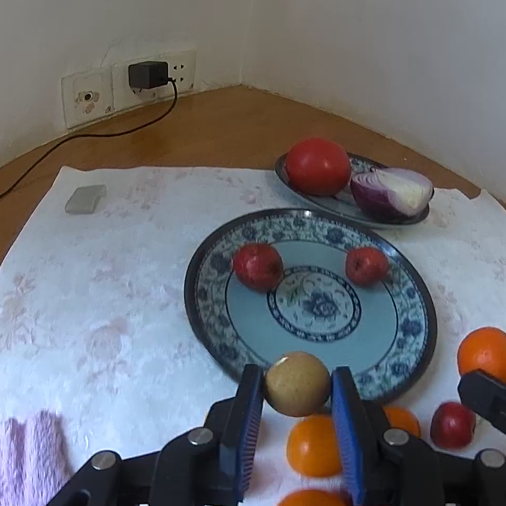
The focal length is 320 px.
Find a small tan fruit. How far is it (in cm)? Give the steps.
Pixel: (299, 378)
Edges: (298, 351), (298, 416)
Size in the image = 416 − 351 = 65 px
True size ≈ 2.4 cm
Distance = focal length × true size / size in the image = 320 × 2.4 / 65 = 11.8 cm
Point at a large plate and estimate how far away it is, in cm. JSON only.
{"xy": [381, 331], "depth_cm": 21.8}
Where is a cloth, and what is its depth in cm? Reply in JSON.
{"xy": [80, 331], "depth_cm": 17.6}
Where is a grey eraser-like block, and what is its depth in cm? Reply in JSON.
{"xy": [83, 200], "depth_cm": 25.1}
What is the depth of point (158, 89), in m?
0.457
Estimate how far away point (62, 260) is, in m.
0.210
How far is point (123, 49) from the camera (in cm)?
35.0
